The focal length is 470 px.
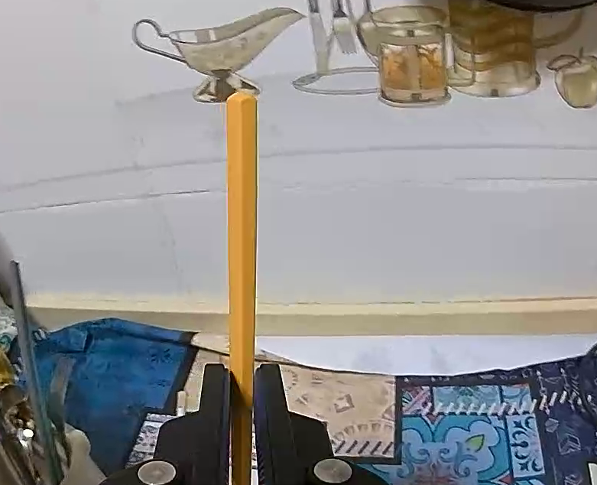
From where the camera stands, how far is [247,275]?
0.109m

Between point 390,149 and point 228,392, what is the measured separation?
0.978ft

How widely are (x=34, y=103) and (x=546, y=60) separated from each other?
441 mm

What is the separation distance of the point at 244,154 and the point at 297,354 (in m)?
0.375

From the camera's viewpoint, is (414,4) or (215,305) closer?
(414,4)

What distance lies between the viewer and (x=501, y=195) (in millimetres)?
374

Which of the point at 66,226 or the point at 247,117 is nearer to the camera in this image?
the point at 247,117

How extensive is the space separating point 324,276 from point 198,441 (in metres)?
0.365

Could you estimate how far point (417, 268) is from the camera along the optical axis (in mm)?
427

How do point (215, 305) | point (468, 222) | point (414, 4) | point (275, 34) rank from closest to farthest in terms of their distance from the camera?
1. point (414, 4)
2. point (275, 34)
3. point (468, 222)
4. point (215, 305)

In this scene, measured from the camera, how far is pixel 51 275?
505 millimetres

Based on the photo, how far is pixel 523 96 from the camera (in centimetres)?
32.4

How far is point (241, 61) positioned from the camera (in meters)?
0.342

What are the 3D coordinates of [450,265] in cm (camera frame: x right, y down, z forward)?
(14.1, 2.0, 42.0)

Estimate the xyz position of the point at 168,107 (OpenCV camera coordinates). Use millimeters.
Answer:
(-106, -113, 371)

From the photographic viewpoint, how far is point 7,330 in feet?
1.444

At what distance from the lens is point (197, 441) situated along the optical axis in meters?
0.086

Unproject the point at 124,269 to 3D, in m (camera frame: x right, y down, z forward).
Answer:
(-0.186, 0.029, 0.481)

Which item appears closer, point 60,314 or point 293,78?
point 293,78

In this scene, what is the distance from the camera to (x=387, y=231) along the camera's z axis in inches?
16.17

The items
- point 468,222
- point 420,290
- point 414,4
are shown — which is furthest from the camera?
point 420,290

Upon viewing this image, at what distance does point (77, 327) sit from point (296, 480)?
20.15 inches

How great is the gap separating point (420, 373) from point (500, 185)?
0.612 ft
